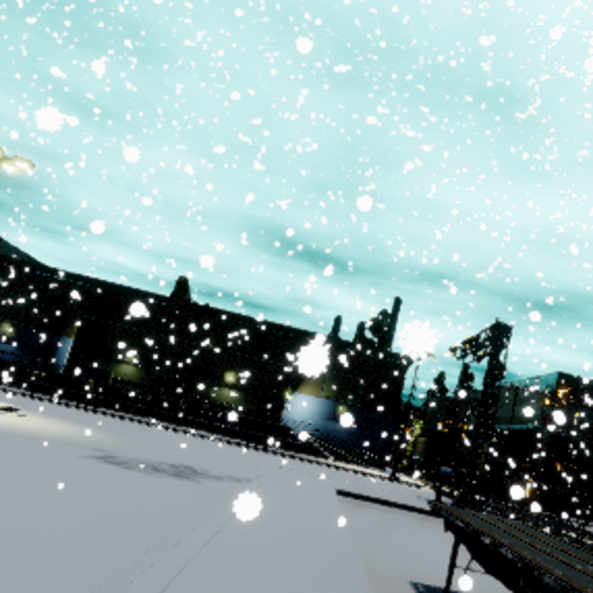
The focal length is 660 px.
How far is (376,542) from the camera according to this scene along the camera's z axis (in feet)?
57.7

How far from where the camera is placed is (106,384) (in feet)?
171

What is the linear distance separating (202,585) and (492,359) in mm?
25785

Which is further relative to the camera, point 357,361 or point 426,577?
point 357,361

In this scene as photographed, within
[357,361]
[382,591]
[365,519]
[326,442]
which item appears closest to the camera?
[382,591]

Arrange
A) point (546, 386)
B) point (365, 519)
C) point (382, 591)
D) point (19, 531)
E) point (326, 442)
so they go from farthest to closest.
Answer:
point (326, 442), point (546, 386), point (365, 519), point (382, 591), point (19, 531)

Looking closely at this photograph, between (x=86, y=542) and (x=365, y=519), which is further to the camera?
(x=365, y=519)

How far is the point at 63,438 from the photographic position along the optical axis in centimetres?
2514

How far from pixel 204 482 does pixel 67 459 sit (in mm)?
3972

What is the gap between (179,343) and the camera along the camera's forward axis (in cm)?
5524

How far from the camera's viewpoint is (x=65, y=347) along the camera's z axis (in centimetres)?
6342

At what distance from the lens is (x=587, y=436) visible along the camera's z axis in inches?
1923

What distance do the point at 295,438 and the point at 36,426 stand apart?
87.5ft

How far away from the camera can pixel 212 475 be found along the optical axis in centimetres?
2348

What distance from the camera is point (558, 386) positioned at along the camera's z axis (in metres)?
50.7

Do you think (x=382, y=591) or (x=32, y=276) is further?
(x=32, y=276)

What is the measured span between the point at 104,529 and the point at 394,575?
5895mm

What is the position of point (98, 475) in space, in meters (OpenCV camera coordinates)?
(-4.68, 4.46, 17.44)

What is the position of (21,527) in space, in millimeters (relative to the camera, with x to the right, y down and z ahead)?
(-3797, 3332, 10300)

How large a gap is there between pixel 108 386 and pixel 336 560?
4332 cm

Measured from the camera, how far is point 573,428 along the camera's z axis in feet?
165

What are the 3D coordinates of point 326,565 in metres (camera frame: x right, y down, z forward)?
(0.56, 4.30, 10.62)

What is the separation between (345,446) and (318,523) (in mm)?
47047
